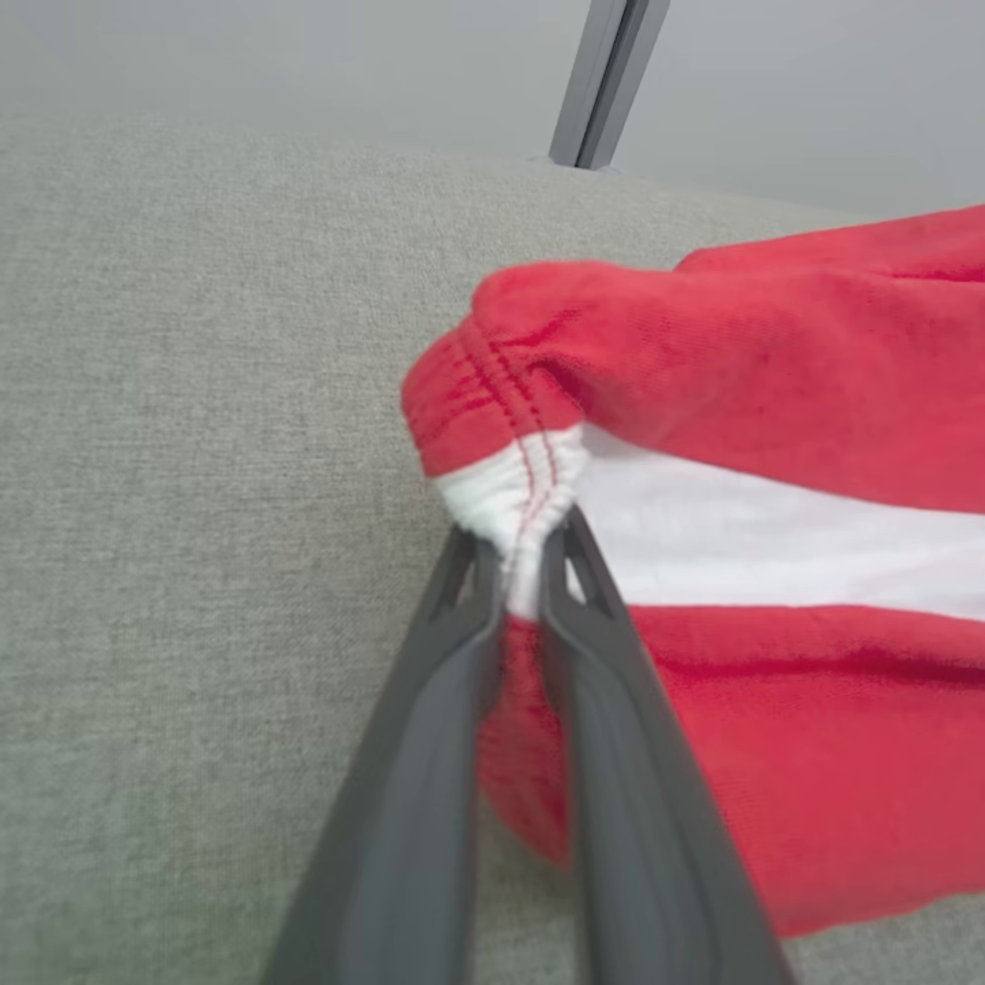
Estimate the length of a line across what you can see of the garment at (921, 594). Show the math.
Real span ≈ 16.9 cm
Opposite edges: (847, 229), (982, 889)
Span in pixels = √((982 − 847)² + (889 − 229)²) = 674 px
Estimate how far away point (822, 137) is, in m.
0.656
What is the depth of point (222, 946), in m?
0.102
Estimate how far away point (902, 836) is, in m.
0.129
